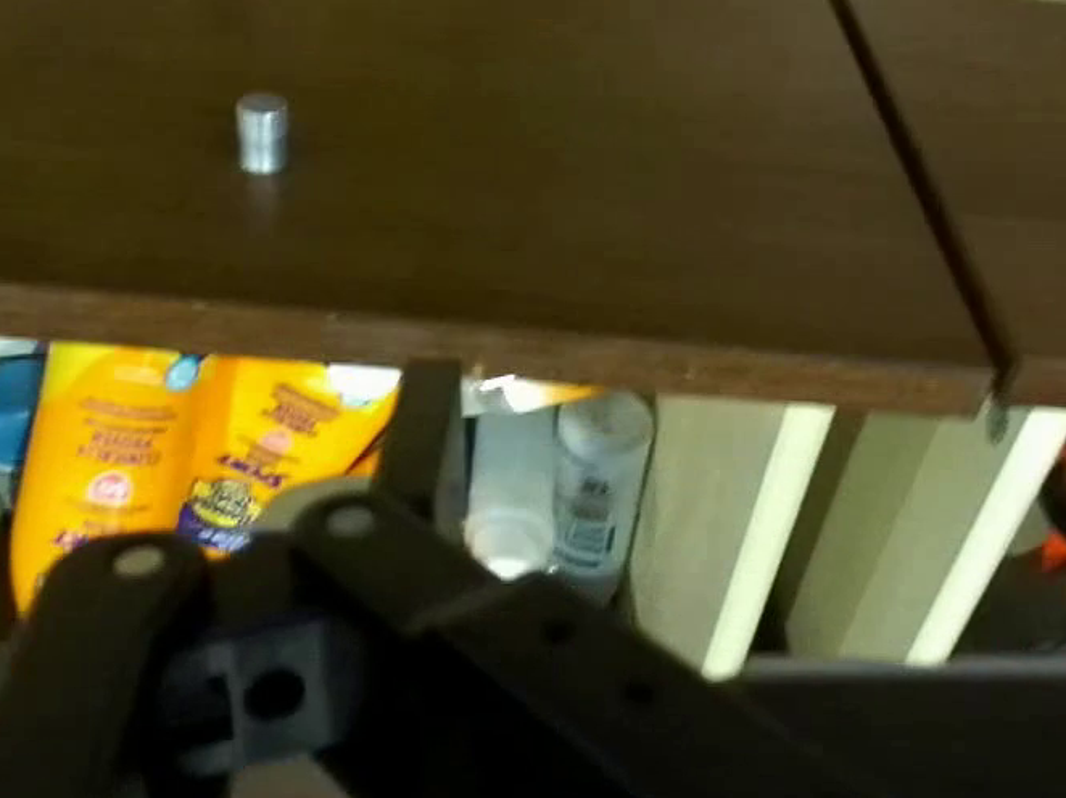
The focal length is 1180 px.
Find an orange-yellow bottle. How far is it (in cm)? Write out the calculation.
Position in the image: (111, 430)
Edge pixels: (25, 466), (183, 497)
Size in pixels = √((183 - 25)² + (497 - 466)²) = 161 px
True size ≈ 5.7 cm
Distance from the camera = focal length × true size / size in pixels = 1180 × 5.7 / 161 = 41.8 cm
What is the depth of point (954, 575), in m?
0.357
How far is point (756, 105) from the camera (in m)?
0.356
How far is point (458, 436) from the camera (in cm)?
14.2
